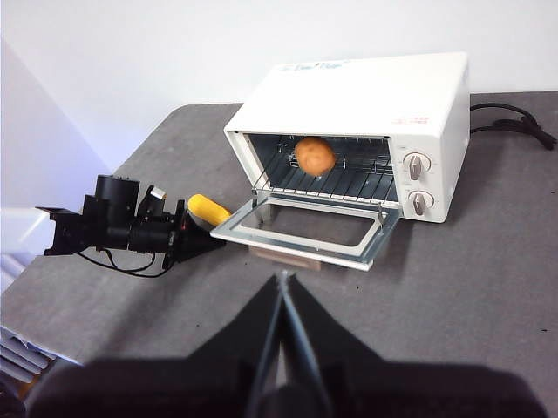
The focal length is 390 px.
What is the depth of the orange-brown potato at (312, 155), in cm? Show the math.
Actual size ~ 6.0 cm
Endpoints: (299, 165), (329, 145)
Apparent size = sqrt((329 - 299)**2 + (165 - 145)**2) = 36 px
Distance = focal length * actual size / apparent size = 390 * 6.0 / 36 = 65.0 cm
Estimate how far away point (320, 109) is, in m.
0.629
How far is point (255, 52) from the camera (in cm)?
101.3
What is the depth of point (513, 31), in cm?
74.1
